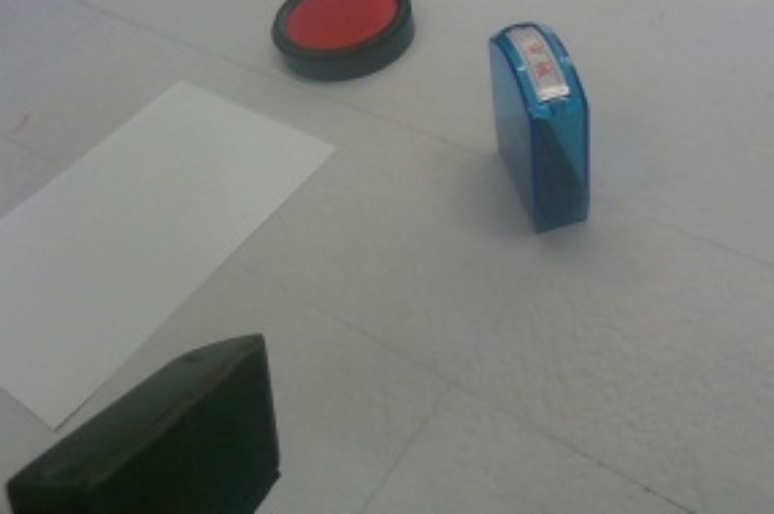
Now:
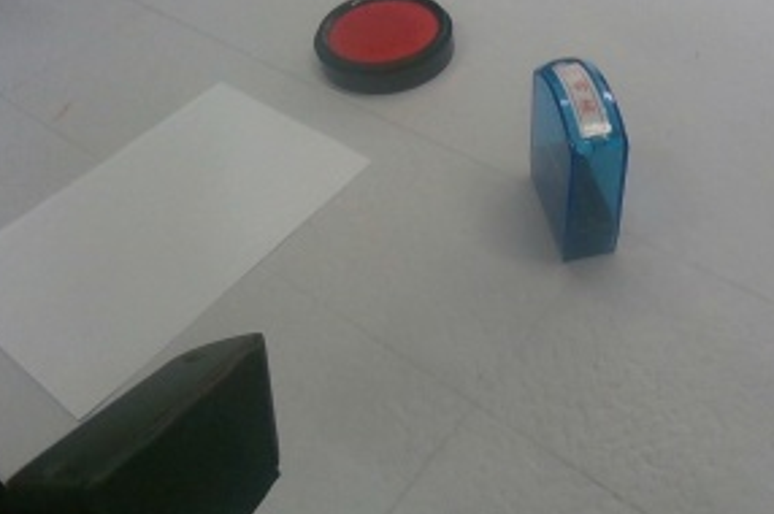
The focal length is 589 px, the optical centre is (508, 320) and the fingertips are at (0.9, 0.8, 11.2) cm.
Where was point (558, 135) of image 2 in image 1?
[516, 102]
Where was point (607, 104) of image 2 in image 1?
[564, 66]
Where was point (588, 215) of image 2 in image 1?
[556, 182]
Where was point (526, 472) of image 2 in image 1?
[508, 447]
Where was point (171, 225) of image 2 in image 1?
[138, 228]
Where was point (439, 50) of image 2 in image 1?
[399, 30]
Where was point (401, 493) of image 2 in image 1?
[383, 478]
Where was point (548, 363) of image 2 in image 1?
[525, 337]
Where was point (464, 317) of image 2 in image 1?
[438, 297]
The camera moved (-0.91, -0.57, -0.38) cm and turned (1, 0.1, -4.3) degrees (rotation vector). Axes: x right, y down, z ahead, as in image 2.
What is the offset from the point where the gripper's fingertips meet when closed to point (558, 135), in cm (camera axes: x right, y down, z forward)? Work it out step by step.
In image 1: (516, 102)
Lens distortion: small
With the camera's turn undone = (516, 102) rotated by (-1, -0.1, 4.3) degrees = (531, 115)
Shift in x = 531 - 558 = -27 px
Pixels from centre = 531 - 508 = 23 px
Depth = (focal length · move right - pixels from centre · move ahead) / shift = (589 · (-0.91) - 23 · (-0.38)) / (-27) = (-535.99 - (-8.74)) / (-27) = -527.25 / (-27) = 19.5 cm
Right of the camera = (x - centre x) · depth / focal length = (558 - 508) · 19.5 / 589 = 1.7 cm
Down from the camera = (y - centre y) · depth / focal length = (135 - 320) · 19.5 / 589 = -6.1 cm
From the fingertips = (right, down, depth) - fingertips = (1.7, -6.1, 19.5) - (0.9, 0.8, 11.2) = (0.8, -6.9, 8.3) cm
Between the fingers? no
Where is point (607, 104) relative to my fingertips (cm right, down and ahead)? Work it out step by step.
In image 1: (564, 66)
Lens distortion: small
With the camera's turn undone = (564, 66) rotated by (-1, -0.1, 4.3) degrees = (581, 83)
Shift in x = 581 - 607 = -26 px
Pixels from centre = 581 - 508 = 73 px
Depth = (focal length · move right - pixels from centre · move ahead) / shift = (589 · (-0.91) - 73 · (-0.38)) / (-26) = (-535.99 - (-27.74)) / (-26) = -508.25 / (-26) = 19.5 cm
Right of the camera = (x - centre x) · depth / focal length = (607 - 508) · 19.5 / 589 = 3.3 cm
Down from the camera = (y - centre y) · depth / focal length = (104 - 320) · 19.5 / 589 = -7.2 cm
From the fingertips = (right, down, depth) - fingertips = (3.3, -7.2, 19.5) - (0.9, 0.8, 11.2) = (2.4, -8.0, 8.3) cm
Between the fingers? no
